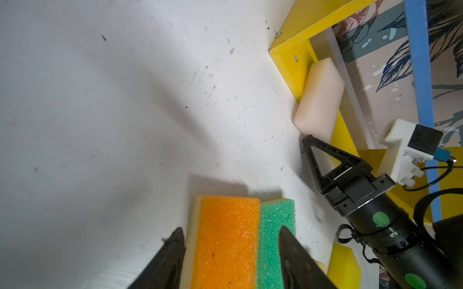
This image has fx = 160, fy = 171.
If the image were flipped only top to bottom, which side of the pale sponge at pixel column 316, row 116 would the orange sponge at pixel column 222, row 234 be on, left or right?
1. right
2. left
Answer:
2
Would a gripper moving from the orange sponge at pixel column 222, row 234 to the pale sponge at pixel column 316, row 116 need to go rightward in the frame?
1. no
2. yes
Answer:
2
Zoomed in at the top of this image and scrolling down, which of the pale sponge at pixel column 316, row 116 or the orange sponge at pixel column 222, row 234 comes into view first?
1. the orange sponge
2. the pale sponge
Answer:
2
